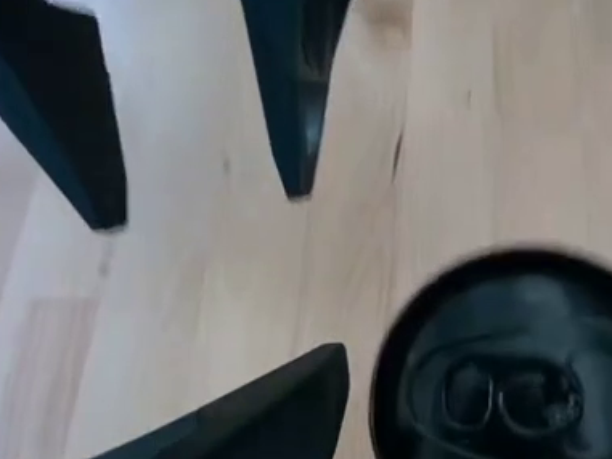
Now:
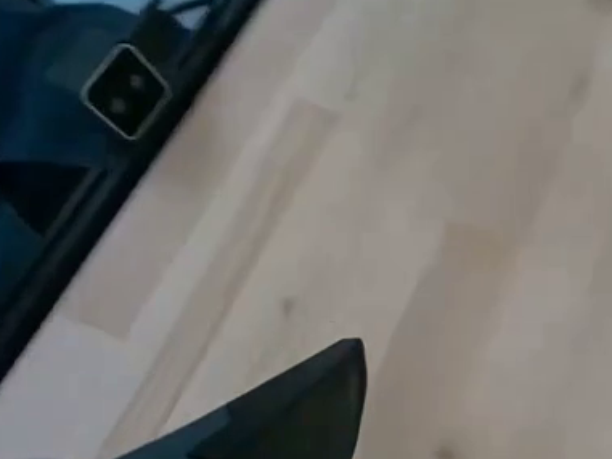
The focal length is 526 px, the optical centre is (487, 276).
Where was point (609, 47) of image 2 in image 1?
[417, 89]
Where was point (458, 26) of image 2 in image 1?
[220, 127]
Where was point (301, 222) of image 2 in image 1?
out of view
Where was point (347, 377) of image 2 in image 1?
on the gripper
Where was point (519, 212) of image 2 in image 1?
[375, 346]
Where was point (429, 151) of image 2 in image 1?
[233, 308]
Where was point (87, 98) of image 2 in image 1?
out of view
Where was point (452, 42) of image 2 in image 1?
[218, 151]
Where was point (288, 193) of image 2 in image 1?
[55, 441]
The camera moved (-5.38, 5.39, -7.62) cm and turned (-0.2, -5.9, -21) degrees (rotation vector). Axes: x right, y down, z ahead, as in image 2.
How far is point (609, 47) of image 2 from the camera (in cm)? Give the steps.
Match in image 1: (417, 89)
Lens distortion: small
Corrected for the turn = (417, 89) rotated by (0.2, 5.9, 21) degrees = (542, 84)
Shift in x = 542 - 609 = -67 px
Pixels from centre = 542 - 487 = 55 px
Depth = (focal length × move right - pixels from centre × move ahead) / shift = (526 × (-5.38) - 55 × (-7.62)) / (-67) = (-2829.88 - (-419.1)) / (-67) = -2410.78 / (-67) = 36.0 cm
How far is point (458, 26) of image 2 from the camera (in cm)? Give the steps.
Match in image 1: (220, 127)
Lens distortion: small
Corrected for the turn = (220, 127) rotated by (0.2, 5.9, 21) degrees = (351, 58)
Shift in x = 351 - 458 = -107 px
Pixels from centre = 351 - 487 = -136 px
Depth = (focal length × move right - pixels from centre × move ahead) / shift = (526 × (-5.38) - (-136) × (-7.62)) / (-107) = (-2829.88 - 1036.32) / (-107) = -3866.2 / (-107) = 36.1 cm
